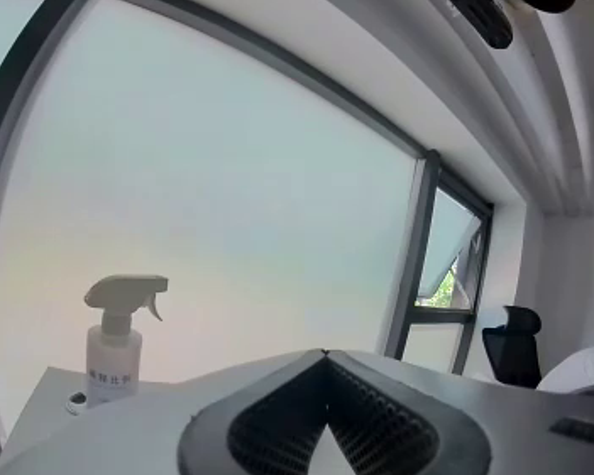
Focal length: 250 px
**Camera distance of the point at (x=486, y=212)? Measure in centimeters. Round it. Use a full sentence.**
The depth of the point at (x=486, y=212) is 154cm.

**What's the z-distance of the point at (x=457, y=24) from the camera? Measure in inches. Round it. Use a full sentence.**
In camera coordinates, the point at (x=457, y=24) has a depth of 25in.

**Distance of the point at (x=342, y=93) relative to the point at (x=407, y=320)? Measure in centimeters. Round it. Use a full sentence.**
Going straight from the point at (x=407, y=320) to the point at (x=342, y=93) covers 107cm.

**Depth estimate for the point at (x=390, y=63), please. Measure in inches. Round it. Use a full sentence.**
The camera sees the point at (x=390, y=63) at a depth of 29in.

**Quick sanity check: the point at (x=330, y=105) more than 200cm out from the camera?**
No

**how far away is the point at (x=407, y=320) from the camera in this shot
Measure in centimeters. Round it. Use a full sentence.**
The depth of the point at (x=407, y=320) is 114cm.

